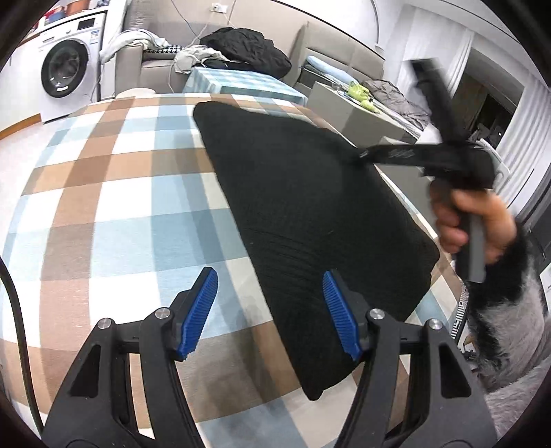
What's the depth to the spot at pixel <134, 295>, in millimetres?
139 mm
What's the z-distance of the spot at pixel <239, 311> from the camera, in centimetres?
16.1 cm
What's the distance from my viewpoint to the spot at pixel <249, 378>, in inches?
4.9 in
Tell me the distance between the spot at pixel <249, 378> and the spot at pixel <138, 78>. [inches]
68.5 in
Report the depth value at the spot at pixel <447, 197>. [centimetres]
15.3 cm
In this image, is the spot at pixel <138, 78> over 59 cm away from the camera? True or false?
true
